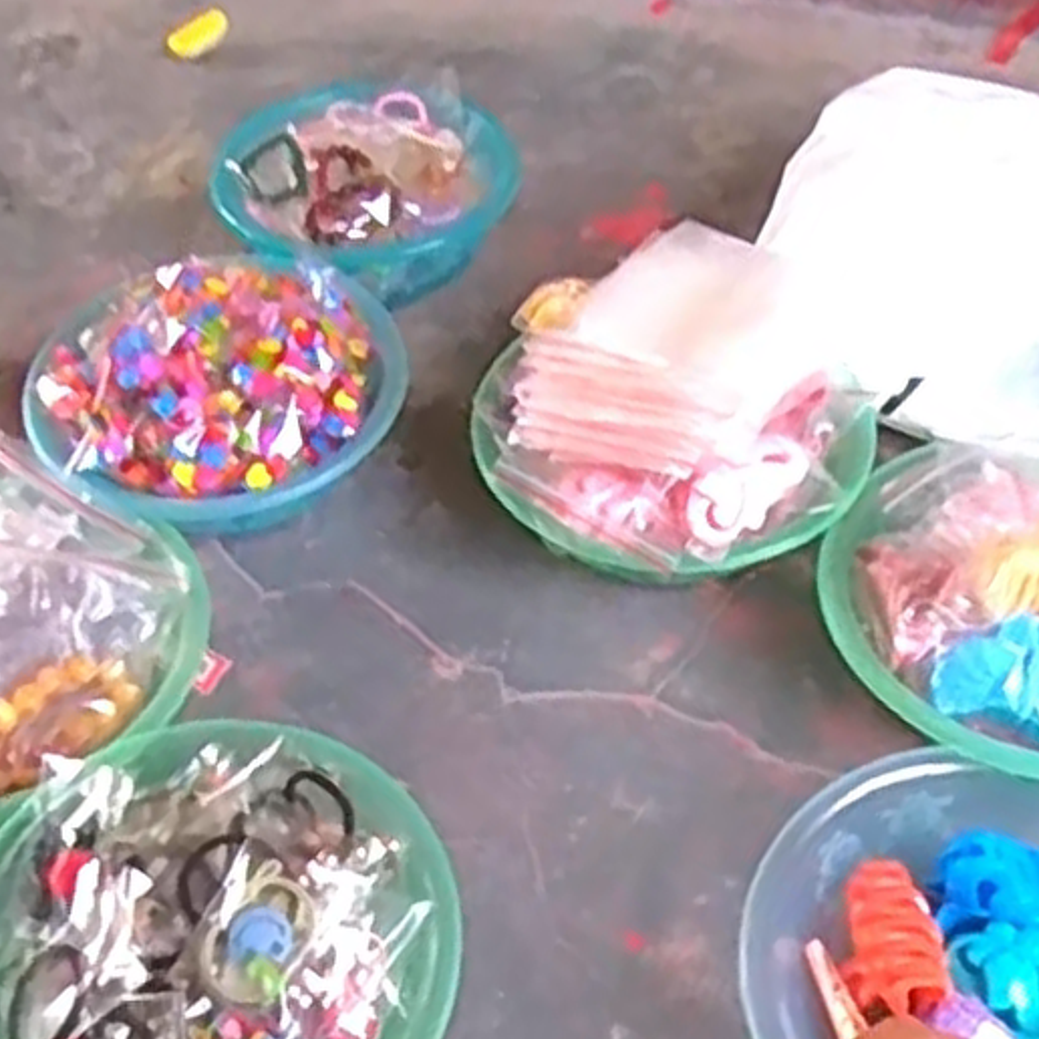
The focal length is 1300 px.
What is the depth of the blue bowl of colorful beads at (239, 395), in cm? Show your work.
Opposite edges: (20, 395), (408, 395)
Physical span ≈ 25.4 cm
Span in pixels = 408 − 20 = 388 px
Distance from the camera = focal length × physical span ÷ span in pixels = 1300 × 25.4 ÷ 388 = 85.1 cm
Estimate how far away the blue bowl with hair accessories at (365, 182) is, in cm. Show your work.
Opposite edges: (206, 188), (519, 188)
Physical span ≈ 24.1 cm
Span in pixels = 519 − 206 = 313 px
Distance from the camera = focal length × physical span ÷ span in pixels = 1300 × 24.1 ÷ 313 = 100.1 cm
